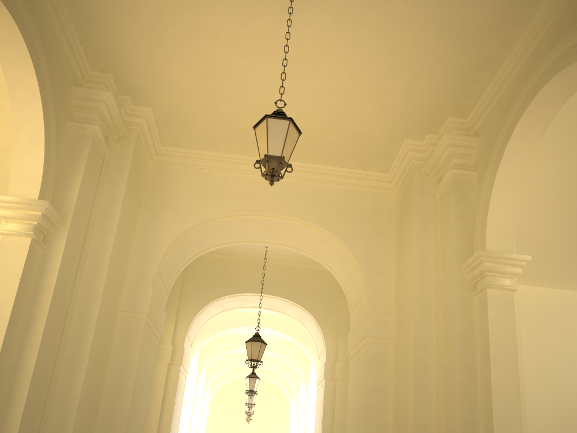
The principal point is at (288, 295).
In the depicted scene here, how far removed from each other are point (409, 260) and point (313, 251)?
7.98ft

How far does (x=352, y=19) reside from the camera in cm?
593

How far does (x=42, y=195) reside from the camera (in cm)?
617

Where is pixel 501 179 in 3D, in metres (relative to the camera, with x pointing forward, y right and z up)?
(6.27, 2.70, 1.47)

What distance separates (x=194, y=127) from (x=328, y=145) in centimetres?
225

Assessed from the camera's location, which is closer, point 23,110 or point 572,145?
point 23,110

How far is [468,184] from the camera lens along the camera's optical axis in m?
7.13

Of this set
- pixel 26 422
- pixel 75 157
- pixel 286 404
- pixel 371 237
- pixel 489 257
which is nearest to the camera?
pixel 26 422

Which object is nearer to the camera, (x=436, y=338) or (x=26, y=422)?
(x=26, y=422)

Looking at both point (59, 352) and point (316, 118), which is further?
point (316, 118)

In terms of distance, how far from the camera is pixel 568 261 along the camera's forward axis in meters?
12.0

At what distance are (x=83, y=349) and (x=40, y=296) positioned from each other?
975mm

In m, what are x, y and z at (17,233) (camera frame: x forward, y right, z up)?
(5.91, -3.24, 0.74)

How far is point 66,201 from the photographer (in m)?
6.52

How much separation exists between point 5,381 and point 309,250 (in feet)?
18.9

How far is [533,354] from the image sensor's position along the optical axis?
13046 mm

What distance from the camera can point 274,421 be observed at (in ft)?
110

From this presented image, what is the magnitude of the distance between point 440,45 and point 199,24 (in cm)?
303

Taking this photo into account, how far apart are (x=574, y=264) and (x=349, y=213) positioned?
6.79 m

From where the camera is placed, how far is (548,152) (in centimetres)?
814

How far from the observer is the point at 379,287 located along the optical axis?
8.43m

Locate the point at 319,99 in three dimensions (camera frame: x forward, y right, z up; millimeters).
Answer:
(7268, 461, 2882)

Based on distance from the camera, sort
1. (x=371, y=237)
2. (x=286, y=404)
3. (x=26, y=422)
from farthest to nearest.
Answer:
(x=286, y=404)
(x=371, y=237)
(x=26, y=422)
